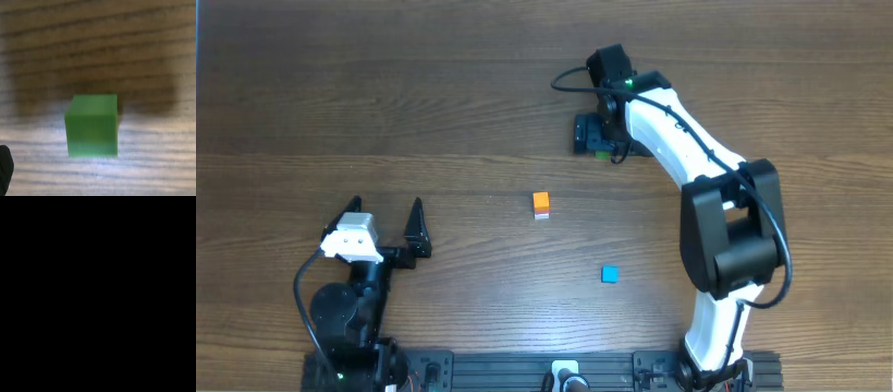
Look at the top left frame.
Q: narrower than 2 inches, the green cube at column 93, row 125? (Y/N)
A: Y
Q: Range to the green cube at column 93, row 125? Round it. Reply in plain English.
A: The distance between the lens and the green cube at column 93, row 125 is 11 centimetres.
